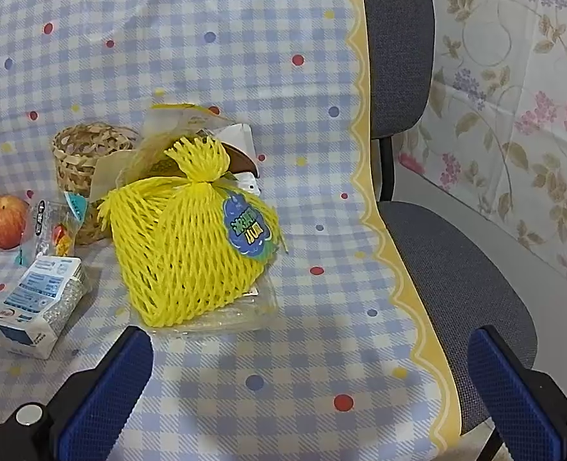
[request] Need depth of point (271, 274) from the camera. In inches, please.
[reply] 16.8 inches
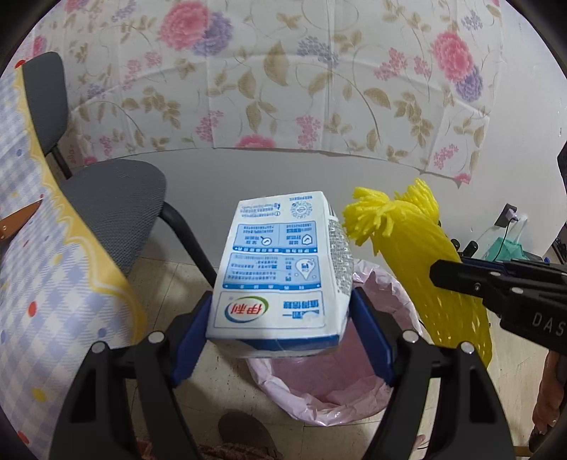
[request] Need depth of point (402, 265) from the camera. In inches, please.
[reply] 5.5 inches
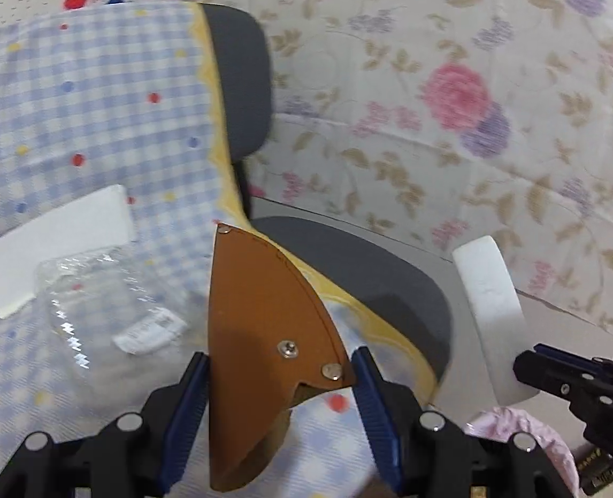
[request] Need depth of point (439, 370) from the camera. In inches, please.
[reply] 11.0 inches
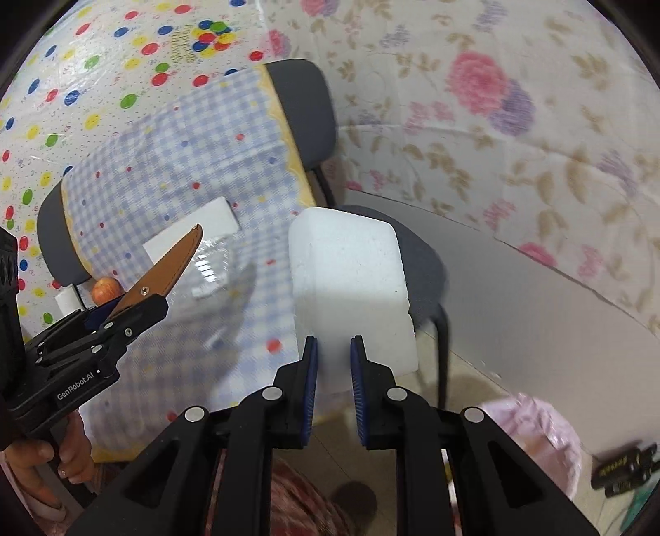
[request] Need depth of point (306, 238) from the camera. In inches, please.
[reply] 5.6 inches
